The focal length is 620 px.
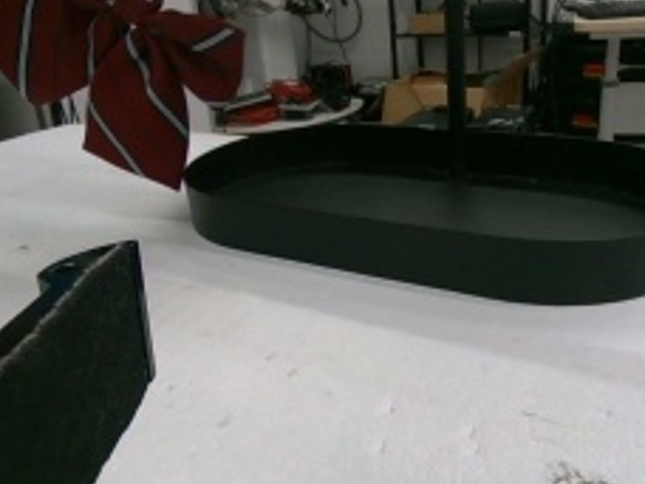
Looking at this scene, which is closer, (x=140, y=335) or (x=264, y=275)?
(x=140, y=335)

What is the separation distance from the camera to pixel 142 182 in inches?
18.70

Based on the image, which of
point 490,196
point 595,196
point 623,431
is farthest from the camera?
point 490,196

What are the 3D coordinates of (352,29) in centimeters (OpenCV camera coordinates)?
(15.4, -106.1, 307.0)

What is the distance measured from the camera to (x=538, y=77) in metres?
2.465

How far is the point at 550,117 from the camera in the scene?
7.917ft

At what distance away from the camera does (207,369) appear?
0.771 feet

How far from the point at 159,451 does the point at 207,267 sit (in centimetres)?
13.5

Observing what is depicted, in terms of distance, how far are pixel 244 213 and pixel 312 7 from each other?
267.0 cm

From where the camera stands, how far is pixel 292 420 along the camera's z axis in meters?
0.202

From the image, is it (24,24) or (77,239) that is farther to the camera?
(77,239)

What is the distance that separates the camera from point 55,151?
1.959ft

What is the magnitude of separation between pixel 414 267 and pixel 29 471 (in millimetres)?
223

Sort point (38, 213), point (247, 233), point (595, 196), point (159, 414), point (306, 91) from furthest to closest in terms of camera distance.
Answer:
1. point (306, 91)
2. point (38, 213)
3. point (595, 196)
4. point (247, 233)
5. point (159, 414)

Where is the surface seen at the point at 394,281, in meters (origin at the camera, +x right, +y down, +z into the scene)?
(0.034, 0.019, 0.285)

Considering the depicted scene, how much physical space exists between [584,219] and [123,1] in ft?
0.870

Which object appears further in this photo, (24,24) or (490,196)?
(490,196)

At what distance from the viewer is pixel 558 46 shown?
2.307 m

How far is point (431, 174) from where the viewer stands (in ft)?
1.354

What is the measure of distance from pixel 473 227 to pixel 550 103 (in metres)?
2.291

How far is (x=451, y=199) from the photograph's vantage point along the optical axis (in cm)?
37.5

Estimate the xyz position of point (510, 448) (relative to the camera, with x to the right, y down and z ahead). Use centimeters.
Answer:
(5.6, 6.2, 17.9)

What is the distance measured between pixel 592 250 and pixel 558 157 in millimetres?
148
